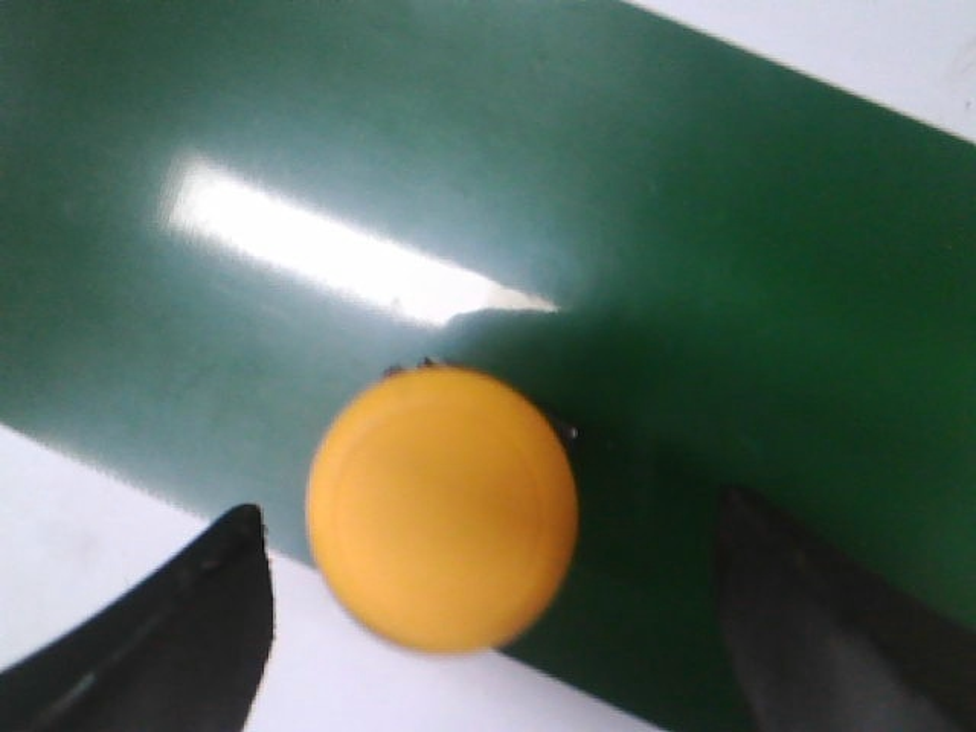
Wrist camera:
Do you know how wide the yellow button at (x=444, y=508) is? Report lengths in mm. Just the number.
44
